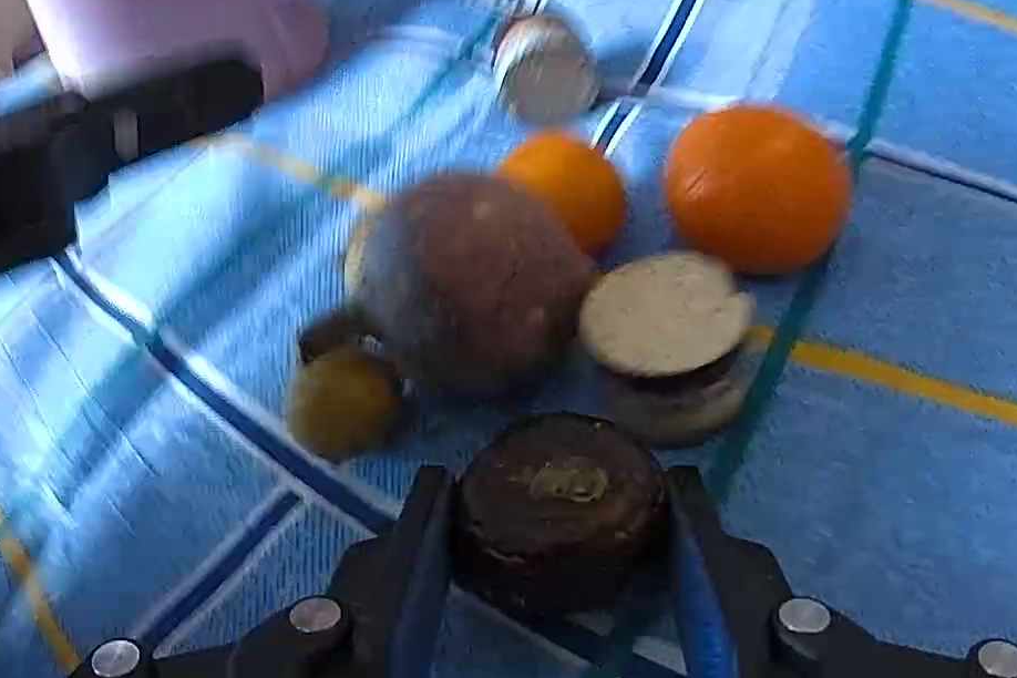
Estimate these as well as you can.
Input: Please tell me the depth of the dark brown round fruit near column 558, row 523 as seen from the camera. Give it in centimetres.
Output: I'd estimate 10.0 cm.
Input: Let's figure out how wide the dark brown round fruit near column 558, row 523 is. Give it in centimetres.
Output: The dark brown round fruit near column 558, row 523: about 3.3 cm.
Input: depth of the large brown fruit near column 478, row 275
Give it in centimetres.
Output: 12.6 cm.
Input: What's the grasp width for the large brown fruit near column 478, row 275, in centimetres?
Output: My estimate is 5.0 cm.
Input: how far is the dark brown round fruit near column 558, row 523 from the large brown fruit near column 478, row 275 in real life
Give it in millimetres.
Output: About 49 mm.
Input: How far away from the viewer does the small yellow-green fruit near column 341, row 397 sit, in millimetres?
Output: I'd estimate 129 mm.
